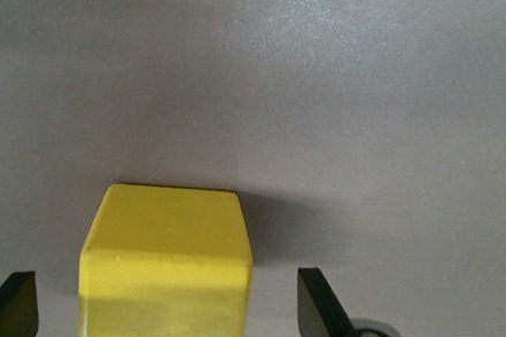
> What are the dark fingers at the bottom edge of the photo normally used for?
Gripping and picking up objects
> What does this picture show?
A yellow block sits on a plain grey surface, with dark gripper fingers visible at the bottom edge of the view.
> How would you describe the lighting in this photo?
Dim, with soft shadows
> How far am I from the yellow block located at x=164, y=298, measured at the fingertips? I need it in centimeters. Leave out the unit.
3.8
